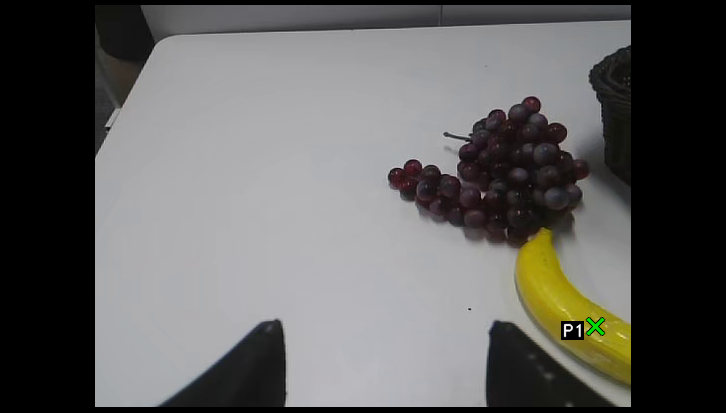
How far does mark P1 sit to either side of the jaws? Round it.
6 inches to the right
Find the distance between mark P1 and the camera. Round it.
~14 inches
